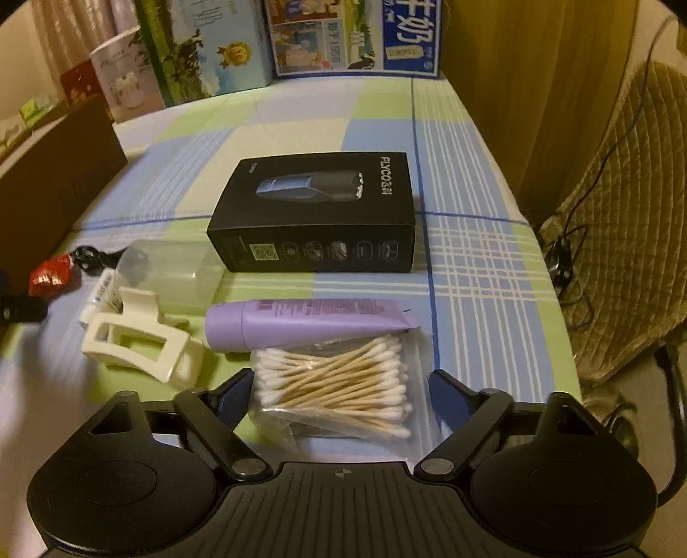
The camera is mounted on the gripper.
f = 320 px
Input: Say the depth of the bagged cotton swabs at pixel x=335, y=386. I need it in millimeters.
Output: 127 mm
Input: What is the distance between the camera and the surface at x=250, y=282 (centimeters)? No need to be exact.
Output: 21 cm
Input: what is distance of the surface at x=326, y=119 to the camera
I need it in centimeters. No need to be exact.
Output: 34 cm
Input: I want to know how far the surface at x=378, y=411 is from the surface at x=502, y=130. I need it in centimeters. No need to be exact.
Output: 70 cm
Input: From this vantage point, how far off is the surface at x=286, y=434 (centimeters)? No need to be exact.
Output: 13 cm
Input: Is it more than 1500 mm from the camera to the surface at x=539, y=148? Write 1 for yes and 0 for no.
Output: 0
